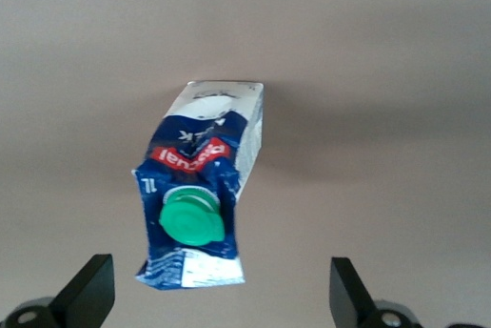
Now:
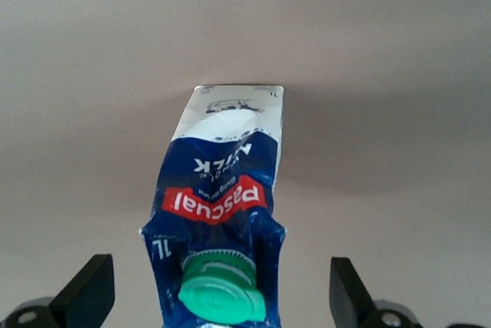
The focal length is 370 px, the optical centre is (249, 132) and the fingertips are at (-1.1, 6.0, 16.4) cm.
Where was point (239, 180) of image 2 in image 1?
[211, 141]
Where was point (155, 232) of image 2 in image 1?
[144, 172]
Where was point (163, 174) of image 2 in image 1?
[154, 139]
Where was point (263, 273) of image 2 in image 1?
[224, 206]
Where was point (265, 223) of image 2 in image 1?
[227, 168]
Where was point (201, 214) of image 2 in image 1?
[181, 165]
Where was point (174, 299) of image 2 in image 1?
[157, 225]
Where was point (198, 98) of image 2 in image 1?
[189, 90]
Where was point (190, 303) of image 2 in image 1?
[168, 227]
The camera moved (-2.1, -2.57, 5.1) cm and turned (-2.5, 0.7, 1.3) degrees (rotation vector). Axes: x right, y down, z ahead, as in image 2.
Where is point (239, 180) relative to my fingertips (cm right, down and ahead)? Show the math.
Same point in image 1: (211, 141)
Lens distortion: small
With the camera's turn undone = (211, 141) rotated by (2.5, -0.7, -1.3) degrees = (206, 126)
Parallax in y = 126 − 180 = -54 px
Pixels from centre = 126 − 132 = -6 px
Depth = (focal length × move down − pixels from centre × move ahead) / parallax = (370 × (-2.57) − (-6) × 5.1) / (-54) = (-950.9 − (-30.6)) / (-54) = -920.3 / (-54) = 17.0 cm
Right of the camera = (x − centre x) × depth / focal length = (239 − 249) × 17.0 / 370 = -0.5 cm
Down from the camera = (y − centre y) × depth / focal length = (180 − 132) × 17.0 / 370 = 2.2 cm
Offset = (right, down, depth) − fingertips = (-0.5, 2.2, 17.0) − (-1.1, 6.0, 16.4) = (0.6, -3.8, 0.6) cm
Would closing now pinch that exact spot? no
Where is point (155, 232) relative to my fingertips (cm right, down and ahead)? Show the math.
Same point in image 1: (144, 172)
Lens distortion: small
With the camera's turn undone = (144, 172) rotated by (2.5, -0.7, -1.3) degrees = (140, 158)
Parallax in y = 158 − 232 = -74 px
Pixels from centre = 158 − 132 = 26 px
Depth = (focal length × move down − pixels from centre × move ahead) / parallax = (370 × (-2.57) − 26 × 5.1) / (-74) = (-950.9 − 132.6) / (-74) = -1083.5 / (-74) = 14.6 cm
Right of the camera = (x − centre x) × depth / focal length = (155 − 249) × 14.6 / 370 = -3.7 cm
Down from the camera = (y − centre y) × depth / focal length = (232 − 132) × 14.6 / 370 = 3.9 cm
Offset = (right, down, depth) − fingertips = (-3.7, 3.9, 14.6) − (-1.1, 6.0, 16.4) = (-2.6, -2.1, -1.8) cm
Would closing now pinch that exact spot? no
